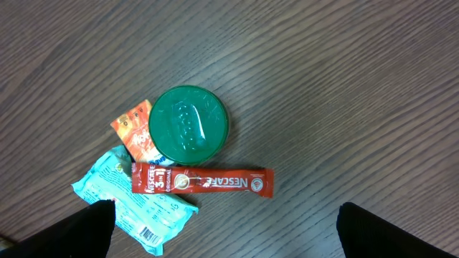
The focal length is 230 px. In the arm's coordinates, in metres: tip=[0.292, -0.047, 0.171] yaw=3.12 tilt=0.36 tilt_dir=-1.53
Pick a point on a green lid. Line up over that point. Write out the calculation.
Green lid: pixel (188, 124)
Spot straight below the gripper: (232, 147)
Error right in the image ≈ -0.035 m
Error up in the image ≈ 0.031 m
Image right, in the arm's axes = (cos(yaw), sin(yaw)) = (cos(3.12), sin(3.12)) = (-1.000, 0.022)
Image up, in the arm's axes = (-sin(yaw), cos(yaw)) = (-0.022, -1.000)
Move = error right * image right + error up * image up = -0.035 * (-1.000, 0.022) + 0.031 * (-0.022, -1.000) = (0.034, -0.032) m
Target = tip + move = (0.292, -0.047) + (0.034, -0.032) = (0.326, -0.079) m
Distance to move = sqrt(0.034^2 + (-0.032)^2) = 0.047 m
Already lined up (within 0.02 m)? 0.047 >= 0.02, so no
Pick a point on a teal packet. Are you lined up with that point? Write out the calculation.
Teal packet: pixel (153, 215)
Spot straight below the gripper: (232, 147)
Error right in the image ≈ -0.088 m
Error up in the image ≈ -0.077 m
Image right, in the arm's axes = (cos(yaw), sin(yaw)) = (cos(3.12), sin(3.12)) = (-1.000, 0.022)
Image up, in the arm's axes = (-sin(yaw), cos(yaw)) = (-0.022, -1.000)
Move = error right * image right + error up * image up = -0.088 * (-1.000, 0.022) + (-0.077) * (-0.022, -1.000) = (0.090, 0.075) m
Target = tip + move = (0.292, -0.047) + (0.090, 0.075) = (0.382, 0.028) m
Distance to move = sqrt(0.090^2 + 0.075^2) = 0.117 m
Lined up (within 0.02 m)? 0.117 >= 0.02, so no
